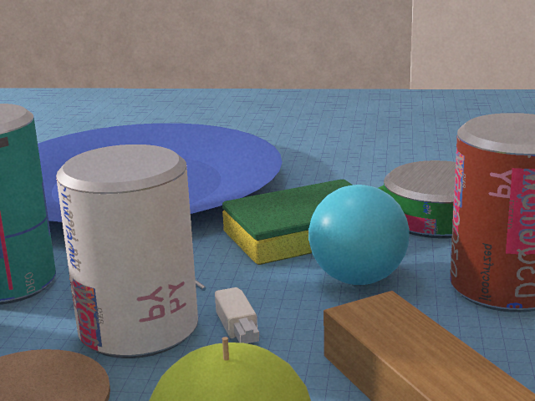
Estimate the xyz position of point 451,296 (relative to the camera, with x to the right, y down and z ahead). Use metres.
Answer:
(0.120, 0.062, 0.554)

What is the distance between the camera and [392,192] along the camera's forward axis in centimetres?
64.5

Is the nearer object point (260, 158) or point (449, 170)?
point (449, 170)

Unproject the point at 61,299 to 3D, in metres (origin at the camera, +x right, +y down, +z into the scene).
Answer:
(-0.138, 0.066, 0.568)

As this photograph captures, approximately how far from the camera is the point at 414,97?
101.0cm

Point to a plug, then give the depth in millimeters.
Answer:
[236, 315], 511 millimeters

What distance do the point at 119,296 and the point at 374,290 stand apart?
0.580ft

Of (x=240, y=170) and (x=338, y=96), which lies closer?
(x=240, y=170)

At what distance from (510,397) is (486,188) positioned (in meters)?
0.149

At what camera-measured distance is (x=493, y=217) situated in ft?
1.672

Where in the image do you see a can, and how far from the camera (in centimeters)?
(129,249), 46.7 centimeters

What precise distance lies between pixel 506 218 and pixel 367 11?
2.516 metres

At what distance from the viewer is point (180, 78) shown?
318.5 centimetres

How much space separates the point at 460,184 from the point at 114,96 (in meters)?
0.632

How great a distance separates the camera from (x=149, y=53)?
3.180 meters

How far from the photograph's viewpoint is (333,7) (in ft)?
9.670

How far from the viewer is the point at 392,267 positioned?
552 mm

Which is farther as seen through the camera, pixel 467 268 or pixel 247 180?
pixel 247 180

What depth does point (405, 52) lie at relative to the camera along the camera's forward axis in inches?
115.93
